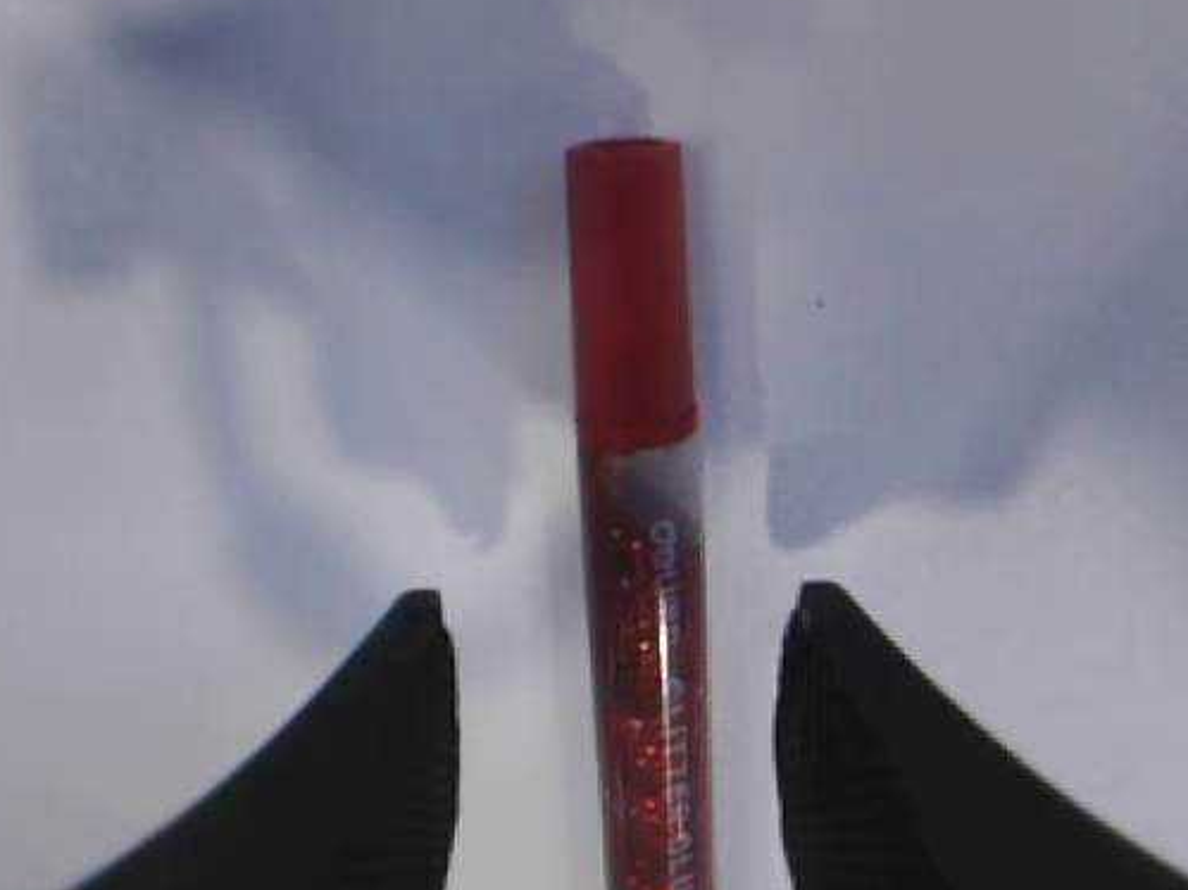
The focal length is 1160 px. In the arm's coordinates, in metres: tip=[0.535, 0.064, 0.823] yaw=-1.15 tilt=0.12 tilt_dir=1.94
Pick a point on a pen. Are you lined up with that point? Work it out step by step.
Pen: at (639, 565)
Going straight down, the gripper lands at: (622, 549)
Gap right in the image ≈ 0.001 m
Gap up in the image ≈ -0.002 m
Image right, in the arm's axes = (cos(yaw), sin(yaw)) = (cos(-1.15), sin(-1.15)) = (0.408, -0.913)
Image up, in the arm's axes = (-sin(yaw), cos(yaw)) = (0.913, 0.408)
Move = gap right × image right + gap up × image up = 0.001 × (0.408, -0.913) + (-0.002) × (0.913, 0.408) = (-0.001, -0.002) m
New position = tip + move = (0.535, 0.064) + (-0.001, -0.002) = (0.534, 0.062) m
Length of the move = √((-0.001)² + (-0.002)²) = 0.002 m
Lined up (within 0.02 m)? 0.002 < 0.02, so yes
